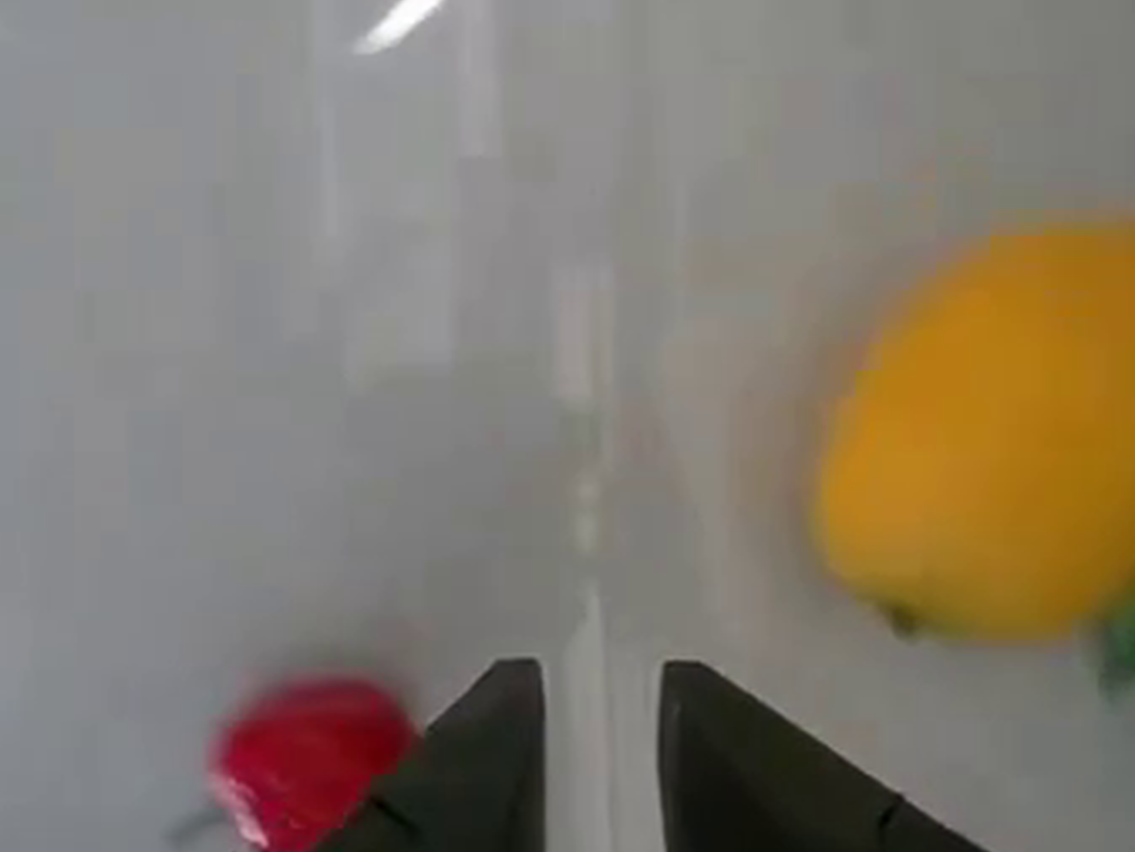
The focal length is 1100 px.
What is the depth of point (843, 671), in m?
0.218
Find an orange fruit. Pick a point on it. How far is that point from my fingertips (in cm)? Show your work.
Where the fingertips would meet: pixel (614, 719), depth: about 11.0 cm
Orange fruit: pixel (1022, 429), depth: about 16.4 cm
Ahead = object depth - fingertip depth = 16.4 - 11.0 = 5.4 cm
Right of the fingertips: about 6.7 cm
Down from the fingertips: about -3.4 cm
Total distance = sqrt(ahead^2 + right^2 + down^2) = sqrt(5.4^2 + 6.7^2 + (-3.4)^2) = 9.3 cm
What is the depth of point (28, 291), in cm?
19.9
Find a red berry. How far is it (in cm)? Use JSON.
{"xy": [311, 752], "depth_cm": 18.9}
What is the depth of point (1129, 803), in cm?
22.6
